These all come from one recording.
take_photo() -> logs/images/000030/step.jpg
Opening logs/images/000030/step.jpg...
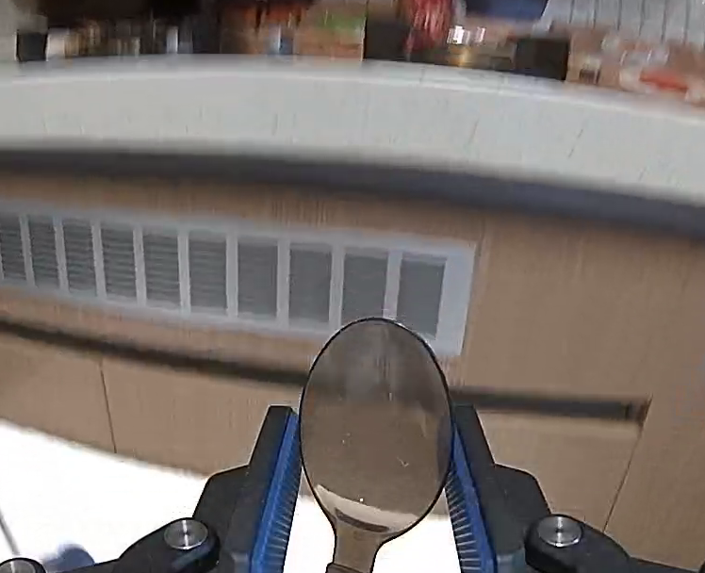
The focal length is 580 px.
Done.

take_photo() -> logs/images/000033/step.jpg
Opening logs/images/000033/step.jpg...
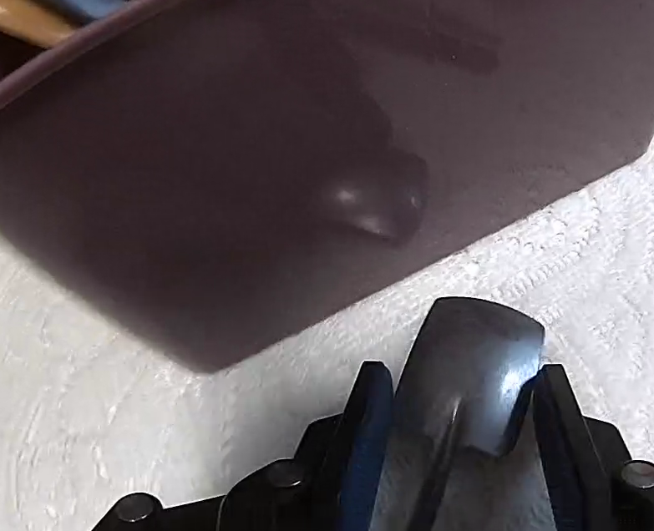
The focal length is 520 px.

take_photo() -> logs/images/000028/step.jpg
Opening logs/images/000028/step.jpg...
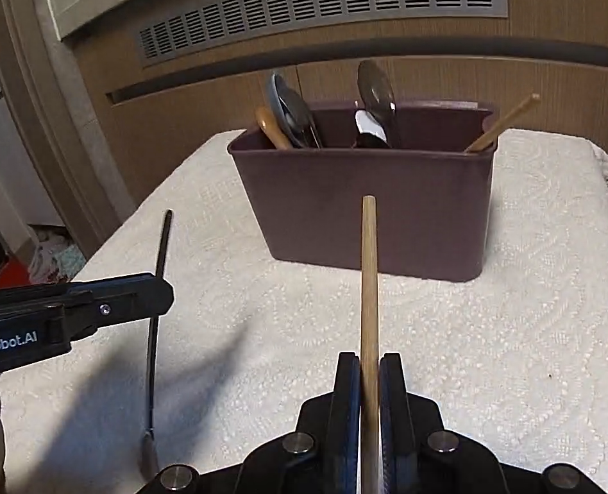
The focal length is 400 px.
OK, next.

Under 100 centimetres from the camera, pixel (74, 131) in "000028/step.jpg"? Yes
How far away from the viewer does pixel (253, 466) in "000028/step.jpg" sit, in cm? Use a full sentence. Seen from the camera, pixel (253, 466) in "000028/step.jpg" lies at a depth of 7.1 centimetres.
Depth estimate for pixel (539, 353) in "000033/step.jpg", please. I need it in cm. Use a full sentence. The distance between the lens and pixel (539, 353) in "000033/step.jpg" is 11.7 centimetres.
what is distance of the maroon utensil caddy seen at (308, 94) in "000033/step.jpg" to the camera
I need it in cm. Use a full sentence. The estimated depth of the maroon utensil caddy seen at (308, 94) in "000033/step.jpg" from the camera is 7.9 centimetres.
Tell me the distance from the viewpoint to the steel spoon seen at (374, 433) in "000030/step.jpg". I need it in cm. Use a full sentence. The steel spoon seen at (374, 433) in "000030/step.jpg" sits 12.8 centimetres from the camera.
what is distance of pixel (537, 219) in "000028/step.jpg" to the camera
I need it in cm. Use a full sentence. In camera coordinates, pixel (537, 219) in "000028/step.jpg" has a depth of 29.9 centimetres.
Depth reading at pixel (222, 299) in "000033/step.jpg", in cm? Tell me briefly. Pixel (222, 299) in "000033/step.jpg" is at a depth of 11.8 centimetres.
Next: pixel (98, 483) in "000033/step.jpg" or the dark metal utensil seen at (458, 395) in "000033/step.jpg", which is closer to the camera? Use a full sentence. Between pixel (98, 483) in "000033/step.jpg" and the dark metal utensil seen at (458, 395) in "000033/step.jpg", the one that comes first in depth is the dark metal utensil seen at (458, 395) in "000033/step.jpg".
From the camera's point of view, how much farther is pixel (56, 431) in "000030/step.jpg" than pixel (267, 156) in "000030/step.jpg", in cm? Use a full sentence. Behind pixel (267, 156) in "000030/step.jpg", at a greater camera distance, sits pixel (56, 431) in "000030/step.jpg", by 14.3 centimetres.
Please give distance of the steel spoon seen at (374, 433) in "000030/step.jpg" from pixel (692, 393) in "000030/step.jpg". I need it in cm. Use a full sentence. Pixel (692, 393) in "000030/step.jpg" lies at a distance from the steel spoon seen at (374, 433) in "000030/step.jpg" of about 36.4 centimetres.
